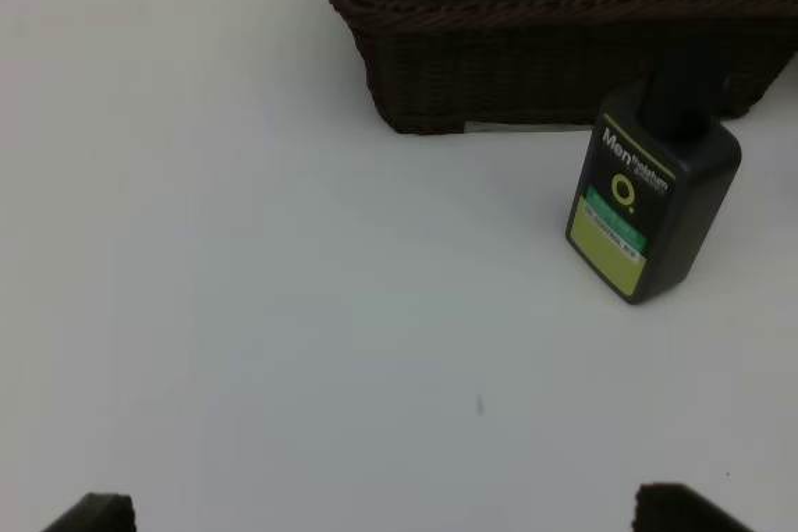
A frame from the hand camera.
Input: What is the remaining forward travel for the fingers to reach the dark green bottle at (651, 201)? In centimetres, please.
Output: Still 26.8 centimetres.
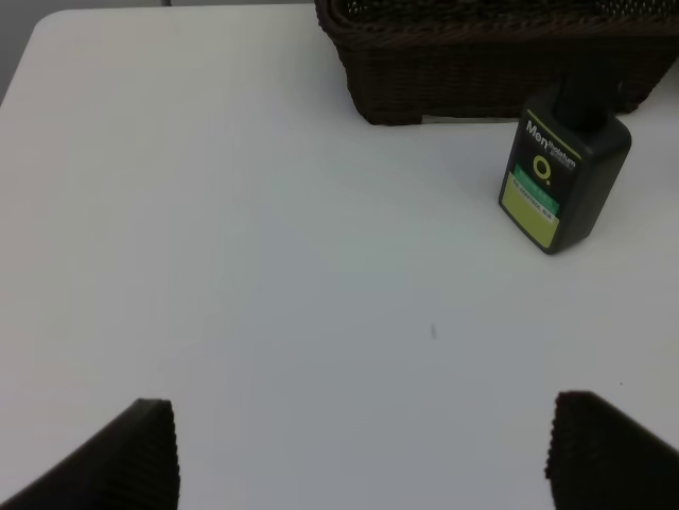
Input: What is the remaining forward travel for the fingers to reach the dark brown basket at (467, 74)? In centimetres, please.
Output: Still 38.7 centimetres.
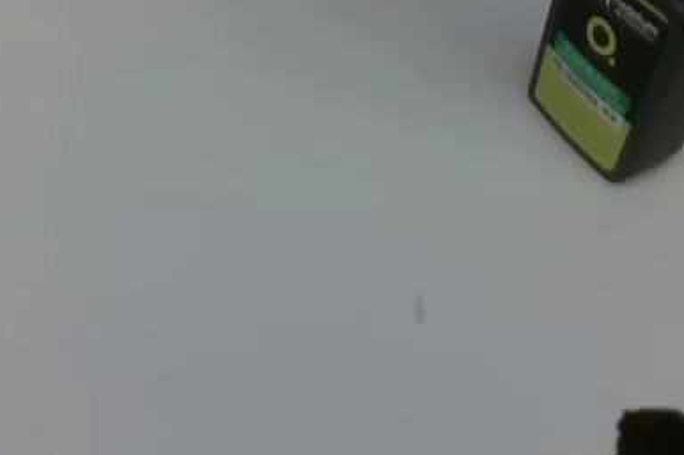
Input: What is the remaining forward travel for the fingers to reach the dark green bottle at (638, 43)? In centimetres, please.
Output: Still 26.7 centimetres.
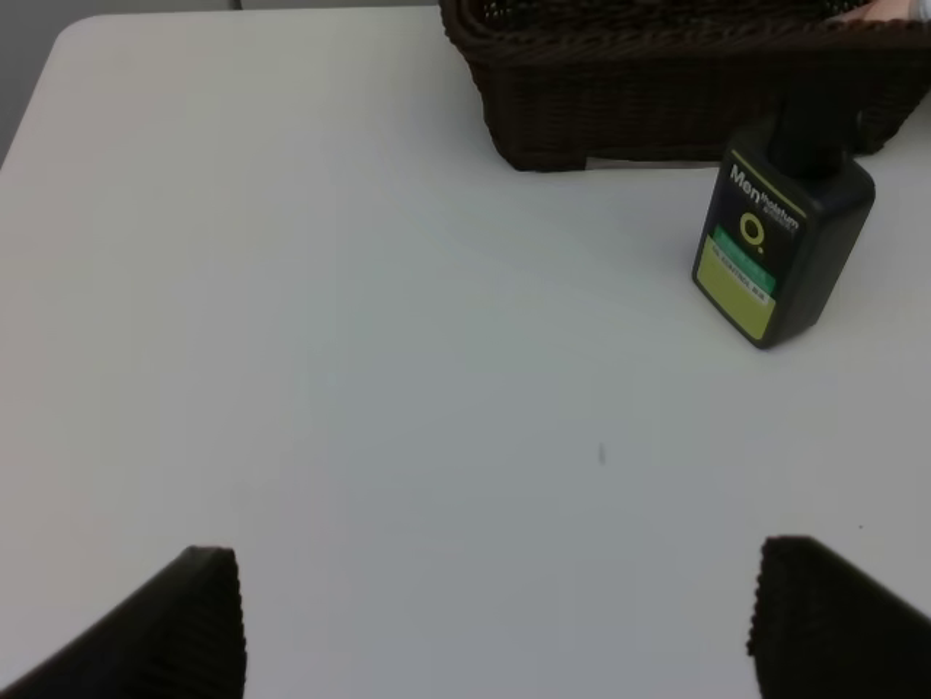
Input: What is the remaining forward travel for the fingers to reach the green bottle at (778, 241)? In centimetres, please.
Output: Still 26.9 centimetres.
